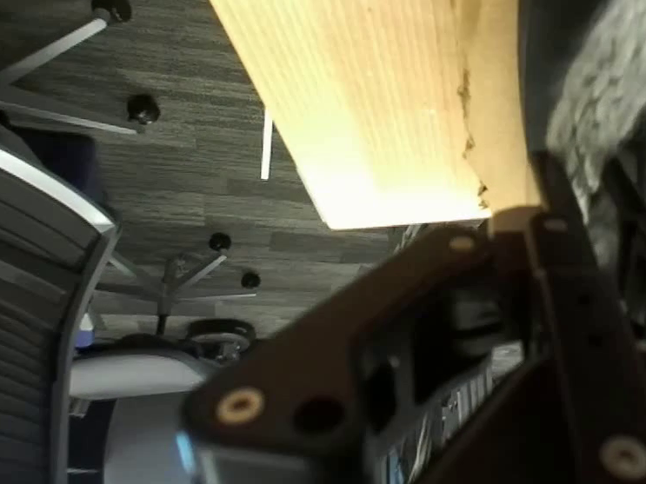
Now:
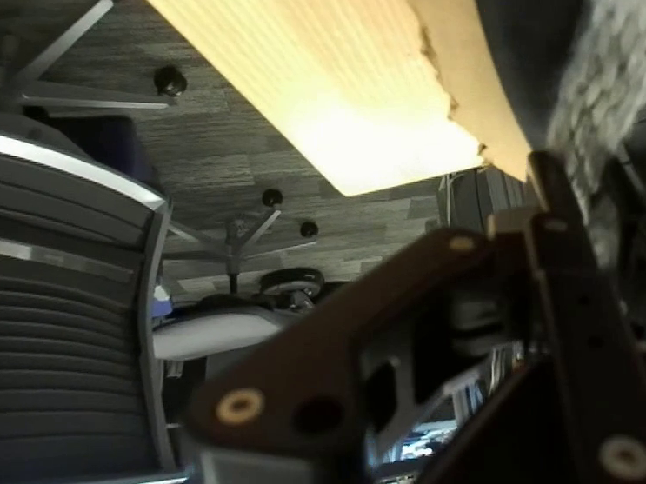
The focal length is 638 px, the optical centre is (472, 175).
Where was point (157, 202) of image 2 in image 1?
[106, 225]
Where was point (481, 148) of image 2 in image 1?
[480, 188]
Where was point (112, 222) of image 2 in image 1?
[55, 238]
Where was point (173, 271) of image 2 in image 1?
[98, 304]
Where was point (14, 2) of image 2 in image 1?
[6, 6]
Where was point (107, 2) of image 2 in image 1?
[100, 22]
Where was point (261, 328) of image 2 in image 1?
[183, 375]
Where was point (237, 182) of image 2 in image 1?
[187, 220]
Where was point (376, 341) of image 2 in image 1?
on the gripper
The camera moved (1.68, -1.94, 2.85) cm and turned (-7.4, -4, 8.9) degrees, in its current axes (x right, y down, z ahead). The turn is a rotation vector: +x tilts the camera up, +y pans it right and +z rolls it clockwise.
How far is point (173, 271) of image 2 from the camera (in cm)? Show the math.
Same point in image 1: (98, 304)
Lens distortion: small
Corrected for the turn = (98, 304) rotated by (7.4, 4, -8.9) degrees = (179, 267)
Disparity in x = 179 - 173 = 6 px, too small to triangulate
Depth by eye ≈ 286.6 cm
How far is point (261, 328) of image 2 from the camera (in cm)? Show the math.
Same point in image 1: (183, 375)
Lens distortion: small
Corrected for the turn = (183, 375) rotated by (7.4, 4, -8.9) degrees = (270, 320)
Disparity in x = 270 - 261 = 9 px, too small to triangulate
Depth by eye ≈ 237.0 cm
